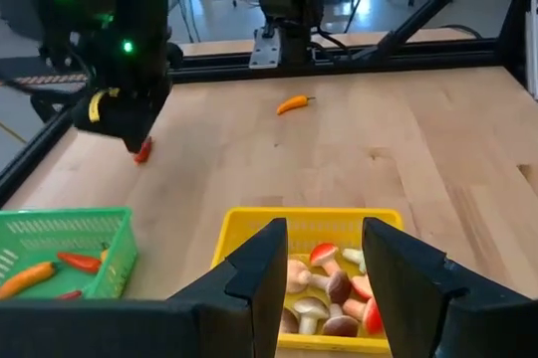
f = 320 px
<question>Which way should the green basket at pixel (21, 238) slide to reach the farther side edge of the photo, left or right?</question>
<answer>right</answer>
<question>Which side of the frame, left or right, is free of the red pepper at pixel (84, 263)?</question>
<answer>right</answer>
